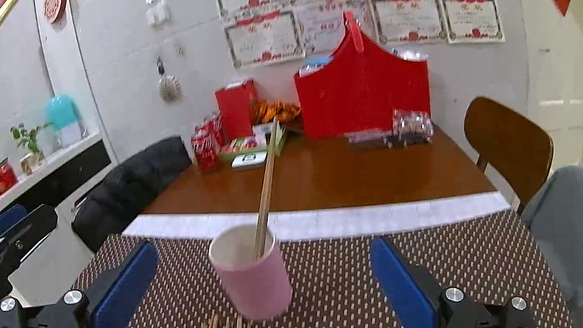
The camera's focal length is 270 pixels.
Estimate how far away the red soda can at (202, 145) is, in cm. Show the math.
Physical size: about 12.1 cm
Edge pixels: (198, 131), (211, 170)
Apparent size = sqrt((211 - 198)^2 + (170 - 131)^2) = 41 px
Distance = focal length * physical size / apparent size = 270 * 12.1 / 41 = 79.7 cm
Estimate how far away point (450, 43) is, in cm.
72.5
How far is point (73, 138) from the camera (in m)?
1.194
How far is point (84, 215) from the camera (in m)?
0.589
